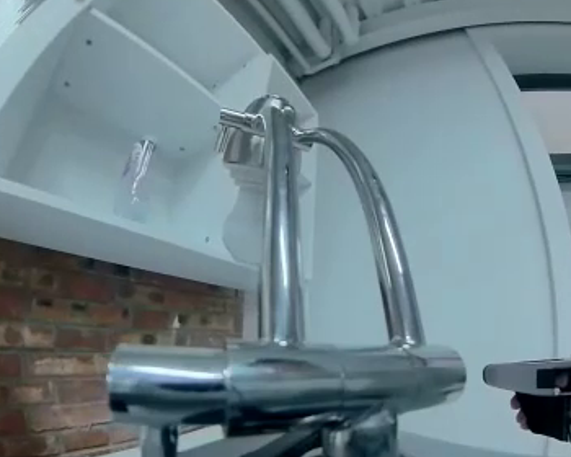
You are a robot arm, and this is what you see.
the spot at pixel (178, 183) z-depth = 65.8 cm.
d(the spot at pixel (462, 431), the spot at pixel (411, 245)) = 69.8 cm.
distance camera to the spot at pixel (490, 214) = 72.8 cm.
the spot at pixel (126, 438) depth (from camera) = 41.4 cm.
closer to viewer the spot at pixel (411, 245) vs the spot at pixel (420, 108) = The spot at pixel (411, 245).
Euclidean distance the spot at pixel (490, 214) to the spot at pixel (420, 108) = 60.9 cm.
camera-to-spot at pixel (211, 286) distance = 77.3 cm.
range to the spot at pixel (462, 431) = 49.9 cm.
